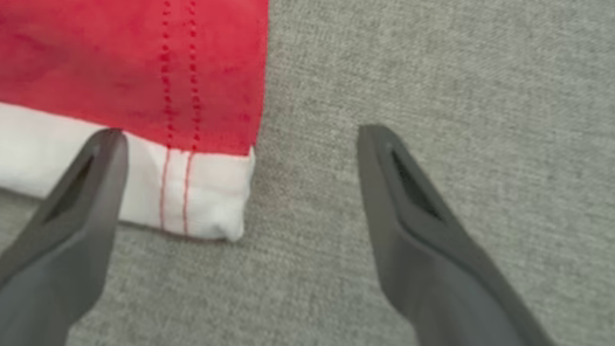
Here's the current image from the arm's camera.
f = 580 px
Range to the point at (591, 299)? ~5.0 in
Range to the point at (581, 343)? ~4.8 in
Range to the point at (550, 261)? ~5.1 in
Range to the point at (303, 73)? ~5.6 in
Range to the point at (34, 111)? ~4.6 in
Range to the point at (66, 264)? ~3.1 in
